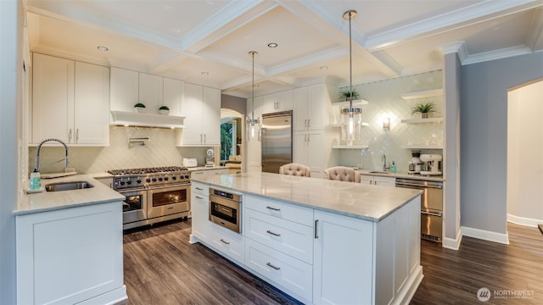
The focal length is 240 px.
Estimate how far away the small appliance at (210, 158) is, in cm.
535.2
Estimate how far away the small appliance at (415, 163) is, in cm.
394.3
